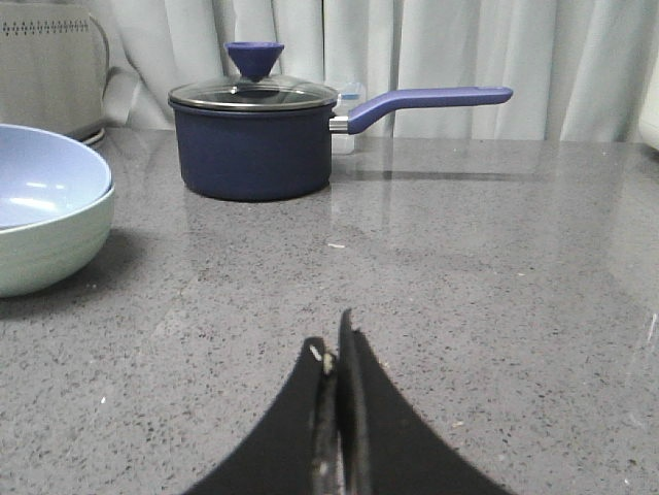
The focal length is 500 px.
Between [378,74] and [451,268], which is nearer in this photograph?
[451,268]

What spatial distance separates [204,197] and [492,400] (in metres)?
0.339

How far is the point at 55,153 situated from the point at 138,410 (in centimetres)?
22.5

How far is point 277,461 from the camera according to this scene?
0.225 feet

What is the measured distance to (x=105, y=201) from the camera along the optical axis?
315mm

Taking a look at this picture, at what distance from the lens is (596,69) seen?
661mm

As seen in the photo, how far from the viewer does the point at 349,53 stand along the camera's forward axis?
0.704 m

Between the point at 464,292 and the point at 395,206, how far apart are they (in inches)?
6.33

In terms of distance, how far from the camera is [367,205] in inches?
18.46

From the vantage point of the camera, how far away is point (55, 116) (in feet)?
1.949

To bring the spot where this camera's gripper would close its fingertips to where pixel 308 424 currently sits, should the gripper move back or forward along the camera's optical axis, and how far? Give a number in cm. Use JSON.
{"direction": "back", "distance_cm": 3.9}

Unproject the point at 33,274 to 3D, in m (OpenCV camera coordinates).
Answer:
(-0.171, 0.022, 0.291)

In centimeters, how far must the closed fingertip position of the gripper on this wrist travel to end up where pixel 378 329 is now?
16.9

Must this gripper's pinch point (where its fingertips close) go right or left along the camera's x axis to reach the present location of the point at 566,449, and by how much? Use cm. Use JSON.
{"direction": "right", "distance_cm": 9.4}

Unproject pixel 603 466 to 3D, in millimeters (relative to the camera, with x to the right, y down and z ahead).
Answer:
(105, 90, 198)

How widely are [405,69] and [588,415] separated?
558 millimetres

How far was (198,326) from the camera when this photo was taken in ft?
0.939

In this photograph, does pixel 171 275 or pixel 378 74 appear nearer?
pixel 171 275

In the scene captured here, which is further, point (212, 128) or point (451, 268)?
point (212, 128)

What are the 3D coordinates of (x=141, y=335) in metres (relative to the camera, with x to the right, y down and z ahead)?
(-0.105, 0.054, 0.278)

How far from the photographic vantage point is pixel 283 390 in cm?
8.9

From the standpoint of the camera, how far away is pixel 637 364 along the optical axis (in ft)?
0.838

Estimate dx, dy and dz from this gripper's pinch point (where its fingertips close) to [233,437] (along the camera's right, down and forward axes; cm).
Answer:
(-4.2, 5.2, 9.4)

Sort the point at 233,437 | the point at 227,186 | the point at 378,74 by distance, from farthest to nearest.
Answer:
the point at 378,74 → the point at 227,186 → the point at 233,437

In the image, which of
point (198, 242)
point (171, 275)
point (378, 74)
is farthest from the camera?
point (378, 74)

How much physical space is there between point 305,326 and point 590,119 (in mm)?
587

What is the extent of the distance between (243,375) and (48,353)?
0.105 metres
